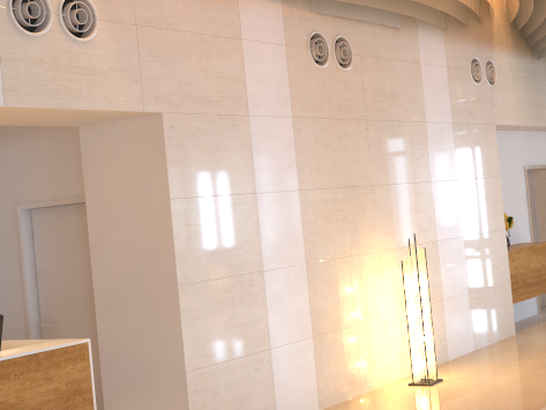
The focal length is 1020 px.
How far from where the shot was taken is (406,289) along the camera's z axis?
977 centimetres

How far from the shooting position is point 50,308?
9.16m

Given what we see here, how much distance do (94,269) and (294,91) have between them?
2.34 m

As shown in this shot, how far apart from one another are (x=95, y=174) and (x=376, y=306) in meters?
3.14

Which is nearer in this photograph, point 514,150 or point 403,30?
point 403,30

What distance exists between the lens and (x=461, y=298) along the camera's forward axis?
37.1 feet

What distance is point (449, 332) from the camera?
11046mm

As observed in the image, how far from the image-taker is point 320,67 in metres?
9.49

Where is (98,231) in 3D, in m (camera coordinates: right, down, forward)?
(-1.35, 0.21, 8.31)

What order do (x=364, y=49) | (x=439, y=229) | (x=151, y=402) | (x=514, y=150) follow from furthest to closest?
(x=514, y=150) → (x=439, y=229) → (x=364, y=49) → (x=151, y=402)

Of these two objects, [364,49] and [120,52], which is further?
[364,49]

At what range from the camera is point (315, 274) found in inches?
362

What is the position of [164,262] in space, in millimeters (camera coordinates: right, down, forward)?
(-803, 432, 7896)

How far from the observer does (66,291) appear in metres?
9.02

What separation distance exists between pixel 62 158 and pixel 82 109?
1.66m

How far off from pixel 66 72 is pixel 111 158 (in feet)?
3.87

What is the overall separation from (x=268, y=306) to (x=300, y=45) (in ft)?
7.86

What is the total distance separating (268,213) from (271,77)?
118cm

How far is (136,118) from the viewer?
799cm

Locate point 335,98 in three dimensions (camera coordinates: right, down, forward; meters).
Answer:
(0.59, -1.00, 9.66)

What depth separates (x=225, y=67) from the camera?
845 cm

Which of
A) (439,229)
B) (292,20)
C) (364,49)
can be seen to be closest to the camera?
(292,20)

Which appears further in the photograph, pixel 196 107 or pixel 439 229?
pixel 439 229
